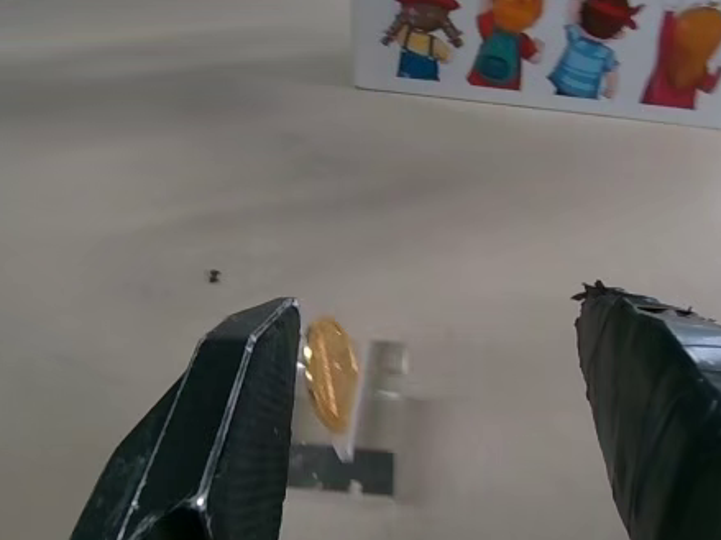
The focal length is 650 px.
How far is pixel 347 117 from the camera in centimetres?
27.0

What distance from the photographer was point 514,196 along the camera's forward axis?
0.22 meters

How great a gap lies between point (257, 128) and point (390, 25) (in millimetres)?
68

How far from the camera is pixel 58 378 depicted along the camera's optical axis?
16.2cm

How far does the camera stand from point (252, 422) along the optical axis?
74 millimetres

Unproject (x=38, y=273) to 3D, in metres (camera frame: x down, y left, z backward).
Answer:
(0.001, 0.096, -0.196)

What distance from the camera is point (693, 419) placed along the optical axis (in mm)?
66

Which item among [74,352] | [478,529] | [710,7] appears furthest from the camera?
[710,7]

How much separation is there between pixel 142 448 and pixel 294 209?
0.16 m

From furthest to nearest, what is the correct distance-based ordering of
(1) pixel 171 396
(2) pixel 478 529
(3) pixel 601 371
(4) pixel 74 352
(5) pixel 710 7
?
(5) pixel 710 7
(4) pixel 74 352
(2) pixel 478 529
(3) pixel 601 371
(1) pixel 171 396

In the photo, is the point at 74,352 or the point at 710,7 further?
the point at 710,7

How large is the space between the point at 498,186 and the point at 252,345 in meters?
0.17

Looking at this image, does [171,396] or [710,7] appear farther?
[710,7]

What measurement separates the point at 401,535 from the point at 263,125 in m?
0.18

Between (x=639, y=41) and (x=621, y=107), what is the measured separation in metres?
0.03

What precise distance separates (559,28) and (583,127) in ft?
0.13

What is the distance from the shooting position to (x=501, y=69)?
257 mm

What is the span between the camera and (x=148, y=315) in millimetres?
179

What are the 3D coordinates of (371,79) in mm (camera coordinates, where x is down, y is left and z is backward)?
(-82, -5, -279)

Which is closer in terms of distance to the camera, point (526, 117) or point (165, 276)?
point (165, 276)

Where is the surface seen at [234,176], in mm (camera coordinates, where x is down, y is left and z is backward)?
(-34, 46, -236)

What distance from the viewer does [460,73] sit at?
263 mm

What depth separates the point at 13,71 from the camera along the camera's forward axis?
322 mm
